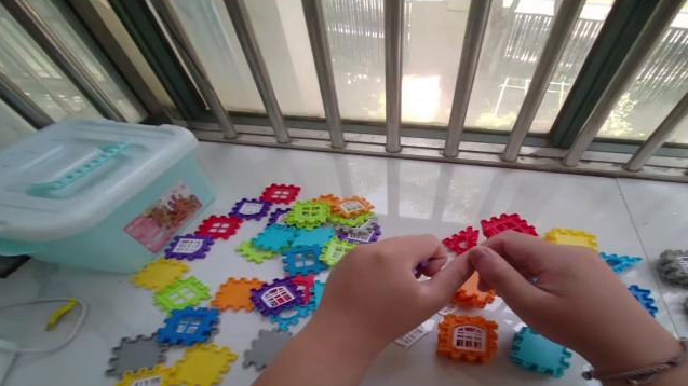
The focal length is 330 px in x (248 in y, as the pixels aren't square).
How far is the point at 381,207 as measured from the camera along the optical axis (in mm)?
752

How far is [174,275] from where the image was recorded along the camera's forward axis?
42.0cm

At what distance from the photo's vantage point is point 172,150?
45.3cm

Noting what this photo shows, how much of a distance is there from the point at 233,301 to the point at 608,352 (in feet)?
1.173

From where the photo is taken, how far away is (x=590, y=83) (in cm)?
51.1

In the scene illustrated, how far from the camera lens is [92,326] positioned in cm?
36.6

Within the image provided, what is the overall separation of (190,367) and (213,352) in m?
0.025

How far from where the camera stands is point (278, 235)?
0.454m

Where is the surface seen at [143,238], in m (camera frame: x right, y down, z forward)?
(-0.233, 0.076, 0.432)

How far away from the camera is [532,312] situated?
191mm

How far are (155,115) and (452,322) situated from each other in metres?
0.696

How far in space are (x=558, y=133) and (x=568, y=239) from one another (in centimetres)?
31.0

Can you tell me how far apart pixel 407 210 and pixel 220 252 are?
1.377 feet

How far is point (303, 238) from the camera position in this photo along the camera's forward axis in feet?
1.455

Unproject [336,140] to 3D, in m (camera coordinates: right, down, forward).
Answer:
(-0.009, -0.112, 0.634)

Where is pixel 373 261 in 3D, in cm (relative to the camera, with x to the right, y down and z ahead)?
(2.0, 6.3, 22.9)

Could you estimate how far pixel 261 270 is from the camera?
40.8 cm
